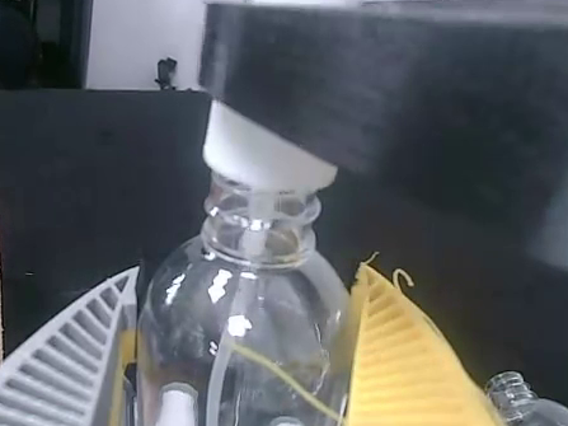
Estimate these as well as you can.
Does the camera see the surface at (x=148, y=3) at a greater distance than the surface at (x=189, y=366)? Yes
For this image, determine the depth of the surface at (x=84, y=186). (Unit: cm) The z-distance from the camera to the surface at (x=84, y=186) is 39cm.
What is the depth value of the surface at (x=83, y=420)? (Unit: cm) The surface at (x=83, y=420) appears at a camera distance of 8cm.
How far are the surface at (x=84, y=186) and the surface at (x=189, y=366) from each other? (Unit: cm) Between the surface at (x=84, y=186) and the surface at (x=189, y=366), the distance is 32cm.
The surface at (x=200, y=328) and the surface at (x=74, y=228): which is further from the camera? Between the surface at (x=74, y=228) and the surface at (x=200, y=328), the one that lies farther from the camera is the surface at (x=74, y=228).
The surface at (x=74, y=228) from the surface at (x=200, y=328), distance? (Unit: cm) The surface at (x=74, y=228) and the surface at (x=200, y=328) are 28cm apart.
